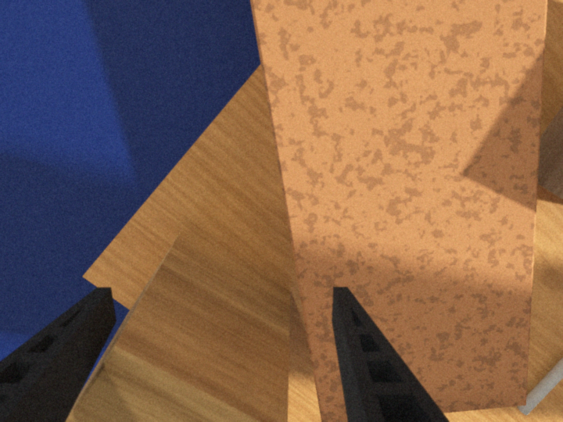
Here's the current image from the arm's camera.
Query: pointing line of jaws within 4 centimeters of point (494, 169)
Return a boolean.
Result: false
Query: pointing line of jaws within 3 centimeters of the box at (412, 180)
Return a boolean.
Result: false
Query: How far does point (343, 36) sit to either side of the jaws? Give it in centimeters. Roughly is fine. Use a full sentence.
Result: The left/right gap between the gripper fingers and point (343, 36) measures 3 centimeters to the right.
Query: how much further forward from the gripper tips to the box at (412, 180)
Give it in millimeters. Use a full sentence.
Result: Only counting the approach direction, the box at (412, 180) is forward of the fingertip plane by 20 millimeters.
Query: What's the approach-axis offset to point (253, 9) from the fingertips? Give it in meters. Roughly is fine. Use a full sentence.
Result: Moving straight along its axis, the tool tip reaches the level of point (253, 9) after 0.02 meters.
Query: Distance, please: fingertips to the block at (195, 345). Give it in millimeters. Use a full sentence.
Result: The Euclidean distance from the gripper fingertips to the block at (195, 345) is 13 millimeters.
